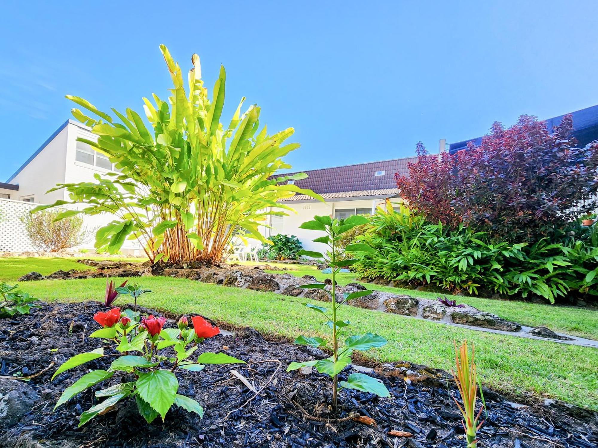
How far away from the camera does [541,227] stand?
362 centimetres

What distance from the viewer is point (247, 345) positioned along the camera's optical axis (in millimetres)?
1394

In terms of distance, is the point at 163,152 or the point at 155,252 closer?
the point at 163,152

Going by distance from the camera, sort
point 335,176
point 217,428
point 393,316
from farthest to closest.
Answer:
point 335,176 → point 393,316 → point 217,428

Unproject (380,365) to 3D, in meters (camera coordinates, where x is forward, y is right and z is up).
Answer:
(1.22, 0.36, -0.63)

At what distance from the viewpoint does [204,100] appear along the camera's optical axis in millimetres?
4516

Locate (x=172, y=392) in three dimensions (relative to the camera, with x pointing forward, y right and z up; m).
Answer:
(0.65, -0.30, -0.40)

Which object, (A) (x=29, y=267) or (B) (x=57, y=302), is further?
(A) (x=29, y=267)

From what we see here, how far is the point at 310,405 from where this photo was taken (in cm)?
86

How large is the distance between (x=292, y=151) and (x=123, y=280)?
329 cm

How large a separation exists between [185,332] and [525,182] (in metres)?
4.66

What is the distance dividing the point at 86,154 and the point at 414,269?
44.6 ft

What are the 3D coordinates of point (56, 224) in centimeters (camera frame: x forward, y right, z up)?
(807, -712, -1)

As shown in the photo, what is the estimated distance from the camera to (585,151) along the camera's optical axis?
3740 mm

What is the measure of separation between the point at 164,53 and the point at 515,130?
17.1 ft

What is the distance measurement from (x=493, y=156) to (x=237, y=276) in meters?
4.07

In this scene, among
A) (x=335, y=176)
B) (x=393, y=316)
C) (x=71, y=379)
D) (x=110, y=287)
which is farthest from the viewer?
(x=335, y=176)

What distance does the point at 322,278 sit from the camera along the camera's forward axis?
464cm

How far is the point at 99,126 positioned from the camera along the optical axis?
322 centimetres

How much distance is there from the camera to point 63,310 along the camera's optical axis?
5.74 feet

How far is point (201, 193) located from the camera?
13.3 ft

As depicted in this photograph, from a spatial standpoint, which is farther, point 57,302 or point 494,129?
point 494,129

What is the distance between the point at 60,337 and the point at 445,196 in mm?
4724
